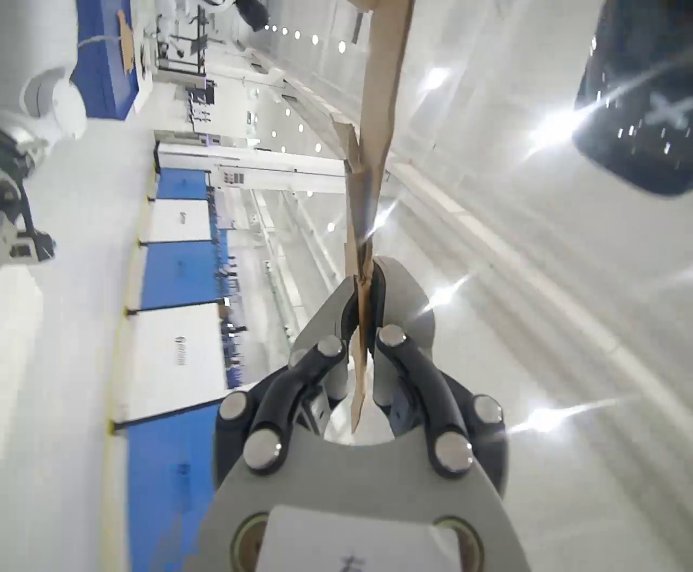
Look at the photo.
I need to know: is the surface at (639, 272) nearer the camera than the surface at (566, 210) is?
yes
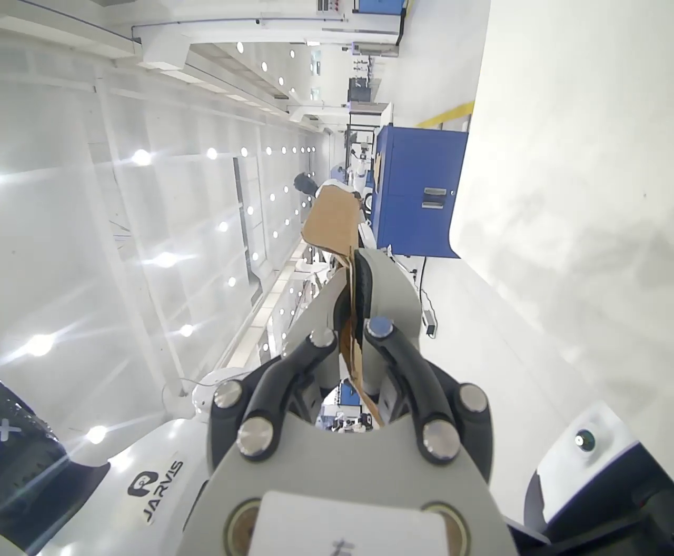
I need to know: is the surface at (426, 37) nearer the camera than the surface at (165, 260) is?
yes
